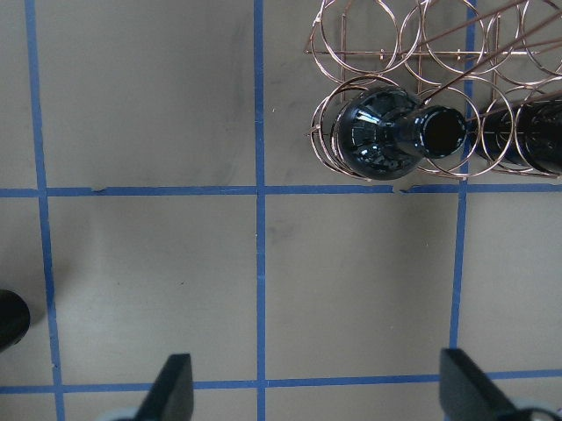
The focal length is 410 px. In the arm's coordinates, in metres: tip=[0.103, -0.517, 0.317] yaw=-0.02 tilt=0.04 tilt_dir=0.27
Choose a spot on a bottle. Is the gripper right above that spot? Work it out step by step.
Bottle: pixel (385, 131)
Where the gripper would land: (283, 238)
Gap right in the picture ~ 0.063 m
Gap up in the picture ~ 0.102 m
Picture right, in the arm's axes = (cos(yaw), sin(yaw)) = (cos(-0.02), sin(-0.02)) = (1.000, -0.020)
Picture up, in the arm's axes = (-sin(yaw), cos(yaw)) = (0.020, 1.000)
Move = gap right * picture right + gap up * picture up = 0.063 * (1.000, -0.020) + 0.102 * (0.020, 1.000) = (0.065, 0.101) m
Target = tip + move = (0.103, -0.517) + (0.065, 0.101) = (0.168, -0.416) m
Length of the move = sqrt(0.065**2 + 0.101**2) = 0.120 m
Lined up (within 0.02 m)? 0.120 >= 0.02, so no
